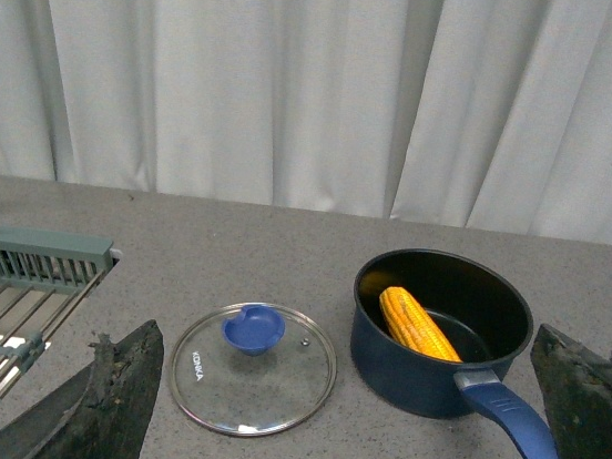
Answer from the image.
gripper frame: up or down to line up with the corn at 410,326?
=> It's down.
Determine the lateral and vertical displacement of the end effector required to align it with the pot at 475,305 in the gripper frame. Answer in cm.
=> Move the gripper 18.1 cm to the right and 22.6 cm down.
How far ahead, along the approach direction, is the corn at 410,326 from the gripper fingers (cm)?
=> 26.1 cm ahead.
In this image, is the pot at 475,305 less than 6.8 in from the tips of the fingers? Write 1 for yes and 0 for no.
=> 0
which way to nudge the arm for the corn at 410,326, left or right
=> right
